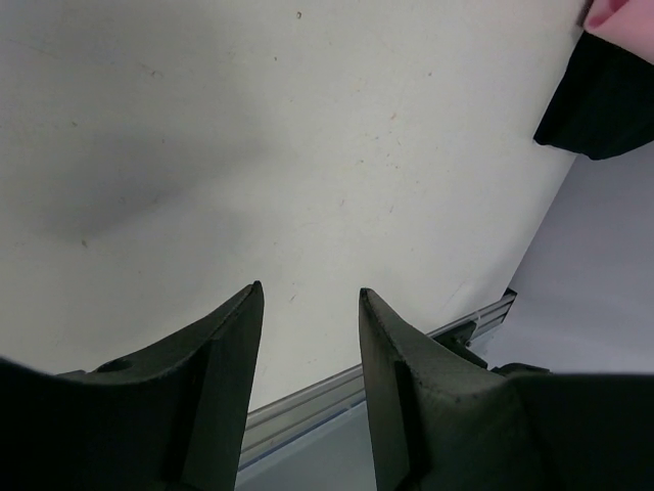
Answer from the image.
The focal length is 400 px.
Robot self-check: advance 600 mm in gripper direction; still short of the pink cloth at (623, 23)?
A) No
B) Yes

A) No

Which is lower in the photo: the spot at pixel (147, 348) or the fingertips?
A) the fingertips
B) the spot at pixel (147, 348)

B) the spot at pixel (147, 348)

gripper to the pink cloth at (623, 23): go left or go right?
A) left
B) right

B) right

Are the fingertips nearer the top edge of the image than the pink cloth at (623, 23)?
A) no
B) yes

A) no

